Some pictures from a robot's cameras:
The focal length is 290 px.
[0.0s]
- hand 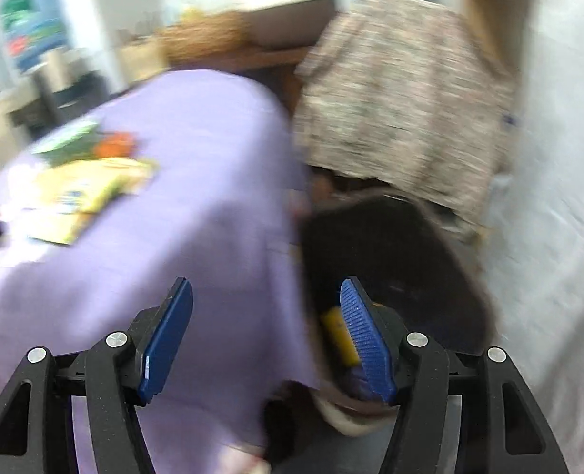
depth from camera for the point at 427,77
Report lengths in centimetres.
roughly 56.7 centimetres

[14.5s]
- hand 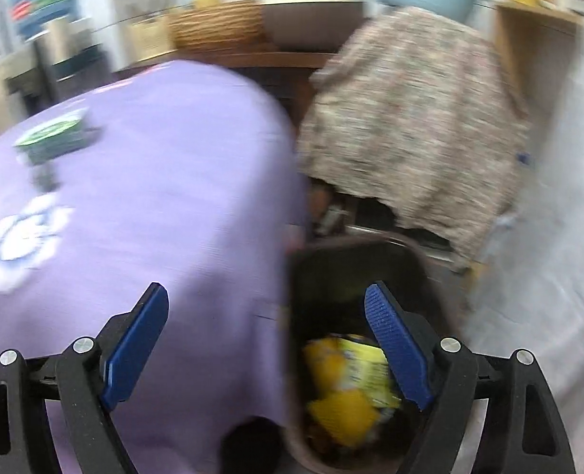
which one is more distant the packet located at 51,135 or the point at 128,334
the packet located at 51,135

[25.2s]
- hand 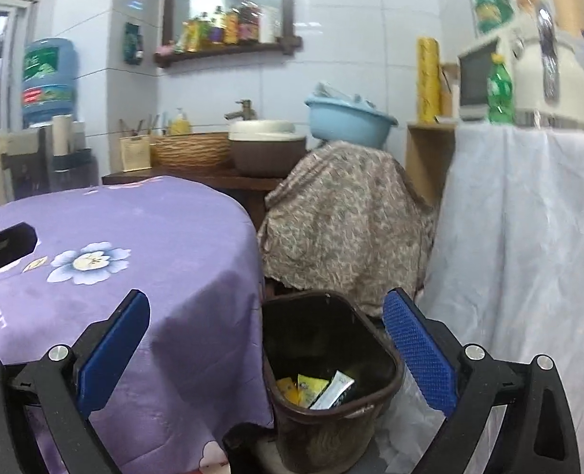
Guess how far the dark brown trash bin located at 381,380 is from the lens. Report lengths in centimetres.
roughly 45.5 centimetres

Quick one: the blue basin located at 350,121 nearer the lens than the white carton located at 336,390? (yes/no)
no

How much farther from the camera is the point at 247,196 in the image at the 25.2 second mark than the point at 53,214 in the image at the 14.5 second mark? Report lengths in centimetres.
77.5 centimetres

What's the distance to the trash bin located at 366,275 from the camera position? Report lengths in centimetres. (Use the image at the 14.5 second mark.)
roughly 43.7 centimetres

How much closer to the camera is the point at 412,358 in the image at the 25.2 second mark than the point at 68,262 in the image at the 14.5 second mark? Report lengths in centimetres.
8.7 centimetres

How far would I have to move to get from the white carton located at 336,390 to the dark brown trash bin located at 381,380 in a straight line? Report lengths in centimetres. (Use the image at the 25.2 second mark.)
roughly 10.0 centimetres

